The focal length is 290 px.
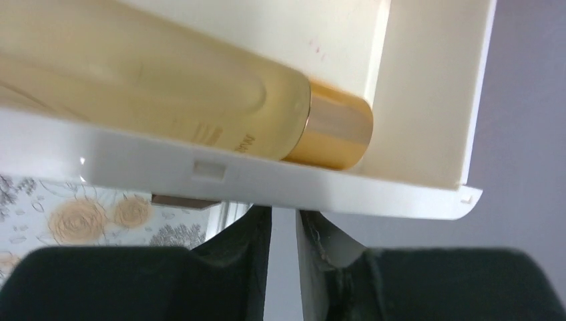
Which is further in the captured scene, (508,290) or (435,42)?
(435,42)

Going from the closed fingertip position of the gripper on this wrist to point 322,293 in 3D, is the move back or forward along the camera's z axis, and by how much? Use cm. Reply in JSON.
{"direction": "back", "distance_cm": 9.2}

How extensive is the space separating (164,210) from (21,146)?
0.747ft

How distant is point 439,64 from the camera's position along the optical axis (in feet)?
0.525

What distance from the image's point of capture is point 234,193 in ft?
0.281

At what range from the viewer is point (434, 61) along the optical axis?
0.163 meters

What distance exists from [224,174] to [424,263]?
2.40 inches

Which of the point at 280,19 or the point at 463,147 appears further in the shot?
the point at 280,19

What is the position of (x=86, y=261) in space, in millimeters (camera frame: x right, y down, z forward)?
(-23, 11, 33)

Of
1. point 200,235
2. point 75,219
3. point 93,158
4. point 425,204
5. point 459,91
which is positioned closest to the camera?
point 93,158

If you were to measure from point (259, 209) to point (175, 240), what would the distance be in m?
0.203

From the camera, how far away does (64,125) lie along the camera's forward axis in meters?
0.066

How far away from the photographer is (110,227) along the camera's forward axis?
0.255 metres

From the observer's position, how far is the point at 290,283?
27.3 cm

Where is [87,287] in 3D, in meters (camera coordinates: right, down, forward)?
(-0.022, 0.014, 0.031)

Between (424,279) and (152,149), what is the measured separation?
67 mm

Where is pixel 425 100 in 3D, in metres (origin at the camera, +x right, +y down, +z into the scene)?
(0.079, -0.036, 0.163)

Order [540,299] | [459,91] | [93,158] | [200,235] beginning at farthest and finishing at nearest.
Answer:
[200,235]
[459,91]
[93,158]
[540,299]

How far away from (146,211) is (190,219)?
0.139 feet

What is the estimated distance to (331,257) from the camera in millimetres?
70

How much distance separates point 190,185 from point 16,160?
0.038 metres

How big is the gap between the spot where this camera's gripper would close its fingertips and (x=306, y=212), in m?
0.038

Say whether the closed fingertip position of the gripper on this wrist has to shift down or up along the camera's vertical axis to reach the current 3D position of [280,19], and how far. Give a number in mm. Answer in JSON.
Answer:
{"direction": "up", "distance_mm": 104}

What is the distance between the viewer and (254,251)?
3.17 inches

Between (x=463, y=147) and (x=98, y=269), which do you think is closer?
(x=98, y=269)

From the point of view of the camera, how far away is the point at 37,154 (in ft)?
0.212

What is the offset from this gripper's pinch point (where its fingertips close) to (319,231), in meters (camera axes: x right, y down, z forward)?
(0.012, 0.003, -0.056)
